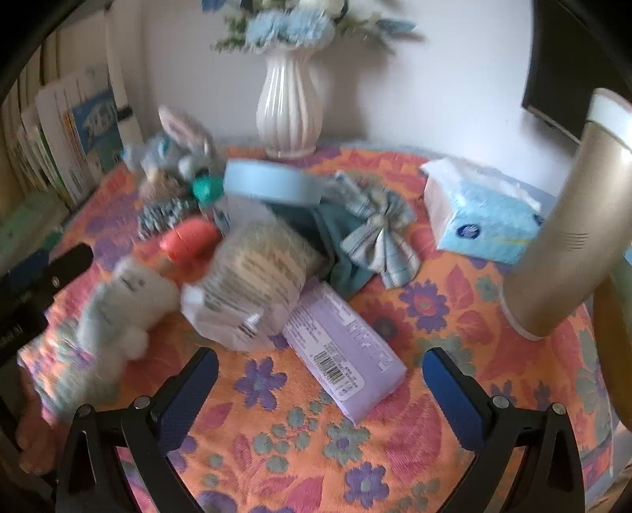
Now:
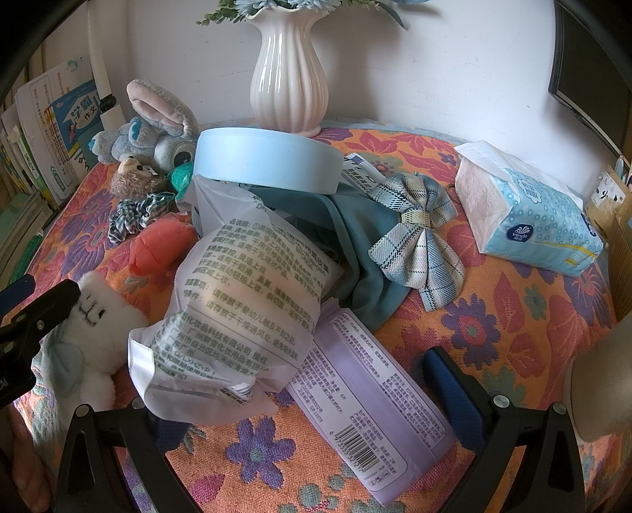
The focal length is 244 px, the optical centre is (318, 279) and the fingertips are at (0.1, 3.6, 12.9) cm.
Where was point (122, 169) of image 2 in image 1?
[152, 179]
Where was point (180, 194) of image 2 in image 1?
[204, 201]
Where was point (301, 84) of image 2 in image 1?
[299, 110]
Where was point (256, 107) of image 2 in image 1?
[261, 129]
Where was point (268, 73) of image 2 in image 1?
[272, 100]
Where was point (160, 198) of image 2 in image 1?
[184, 203]
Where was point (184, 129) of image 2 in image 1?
[204, 148]
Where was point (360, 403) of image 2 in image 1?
[331, 337]
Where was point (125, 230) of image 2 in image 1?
[154, 227]
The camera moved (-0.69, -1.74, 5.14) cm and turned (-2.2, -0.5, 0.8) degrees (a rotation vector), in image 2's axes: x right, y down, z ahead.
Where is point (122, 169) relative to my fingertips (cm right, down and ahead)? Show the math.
Match in image 1: (152, 179)
Lens distortion: too large to triangulate
Depth ≈ 14.2 cm
Right of the camera ≈ -16.8 cm
Down from the camera ≈ -9.4 cm
Offset = (right, down, depth) − fingertips = (-16.8, -9.4, 14.2) − (0.1, 3.6, 12.9) = (-16.9, -13.0, 1.3) cm
Is that point where the fingertips would close? no
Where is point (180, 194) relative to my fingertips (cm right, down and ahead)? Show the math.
Match in image 1: (204, 201)
Lens distortion: too large to triangulate
Depth ≈ 15.4 cm
Right of the camera ≈ -10.4 cm
Down from the camera ≈ -6.4 cm
Offset = (right, down, depth) − fingertips = (-10.4, -6.4, 15.4) − (0.1, 3.6, 12.9) = (-10.5, -10.0, 2.5) cm
Is that point where the fingertips would close? no
